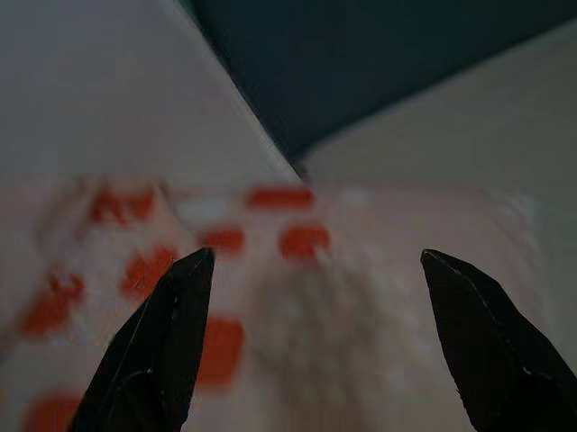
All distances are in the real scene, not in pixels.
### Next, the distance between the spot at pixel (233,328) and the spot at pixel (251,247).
It's about 0.075 m.

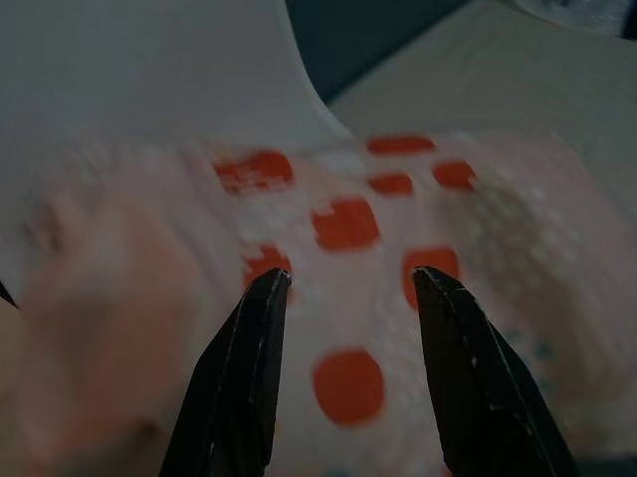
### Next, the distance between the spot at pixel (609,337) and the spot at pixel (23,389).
It's about 0.358 m.

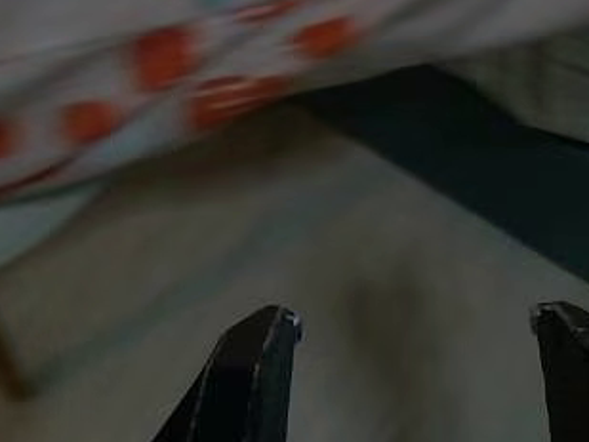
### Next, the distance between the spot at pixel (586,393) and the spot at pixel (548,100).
It's about 0.588 m.

